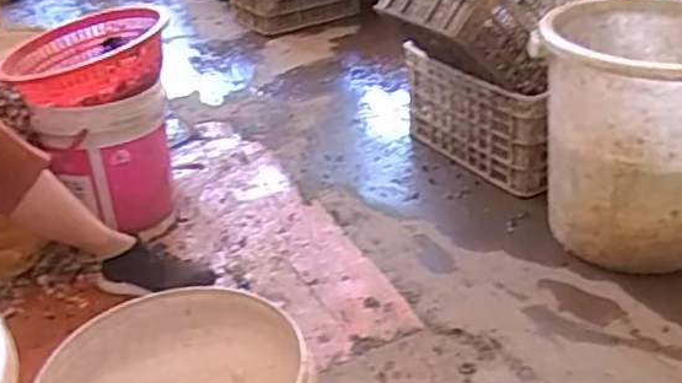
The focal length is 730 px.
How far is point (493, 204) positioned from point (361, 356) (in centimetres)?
64.4

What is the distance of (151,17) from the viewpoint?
1739 millimetres

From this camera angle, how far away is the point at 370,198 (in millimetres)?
1898

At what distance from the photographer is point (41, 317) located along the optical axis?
5.158 feet

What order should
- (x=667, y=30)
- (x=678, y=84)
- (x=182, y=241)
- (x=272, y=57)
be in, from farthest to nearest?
(x=272, y=57) > (x=182, y=241) > (x=667, y=30) > (x=678, y=84)

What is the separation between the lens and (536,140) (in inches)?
70.01

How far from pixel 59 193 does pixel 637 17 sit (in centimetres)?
127.4

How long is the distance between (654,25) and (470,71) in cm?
44.1

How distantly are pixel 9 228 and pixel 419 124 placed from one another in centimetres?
112.7

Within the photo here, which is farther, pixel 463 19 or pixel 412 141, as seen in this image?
pixel 412 141

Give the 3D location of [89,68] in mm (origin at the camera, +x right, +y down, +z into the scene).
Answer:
(-533, -262, 1565)

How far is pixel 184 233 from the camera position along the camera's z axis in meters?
1.810

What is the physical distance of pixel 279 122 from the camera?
2341 mm

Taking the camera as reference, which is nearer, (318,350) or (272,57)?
(318,350)

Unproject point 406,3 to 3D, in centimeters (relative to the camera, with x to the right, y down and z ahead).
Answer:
(15.8, -45.6, 174.8)

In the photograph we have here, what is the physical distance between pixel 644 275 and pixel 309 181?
0.898 metres

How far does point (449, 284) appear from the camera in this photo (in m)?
1.567

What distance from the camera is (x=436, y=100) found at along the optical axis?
6.665 ft

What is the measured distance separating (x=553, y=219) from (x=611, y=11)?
48.4cm

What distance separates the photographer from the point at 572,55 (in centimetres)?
140.3

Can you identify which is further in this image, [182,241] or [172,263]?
[182,241]

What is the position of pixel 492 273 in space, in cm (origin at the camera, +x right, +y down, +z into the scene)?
(33.1, 17.9, 158.3)

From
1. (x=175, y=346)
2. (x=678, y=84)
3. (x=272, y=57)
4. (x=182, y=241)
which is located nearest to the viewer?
(x=175, y=346)
